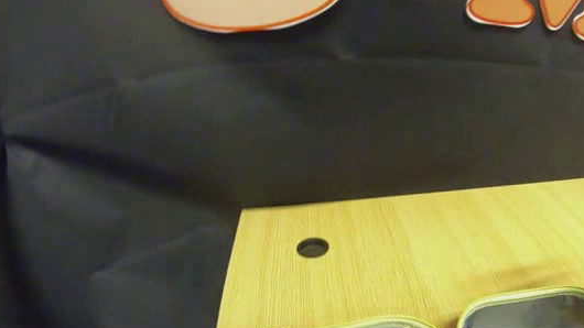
How far from the camera would you say the spot at pixel <415, 265> is?
[A] 85.2 cm
[B] 128.9 cm
[C] 56.3 cm
-> [C] 56.3 cm
What's the spatial distance between the spot at pixel <94, 172> and the spot at pixel <581, 273>?
[A] 46.9 cm
[B] 197.4 cm
[C] 96.2 cm
[D] 405.1 cm
-> [C] 96.2 cm
How much is the distance from the spot at pixel <330, 88> to the spot at pixel <106, 253>?
[A] 60.7 cm
[B] 21.6 cm
[C] 36.2 cm
[D] 12.9 cm
-> [A] 60.7 cm
i need the depth for the spot at pixel <581, 273>
[A] 68.0 cm
[B] 44.0 cm
[C] 28.5 cm
[D] 105.0 cm
-> [B] 44.0 cm
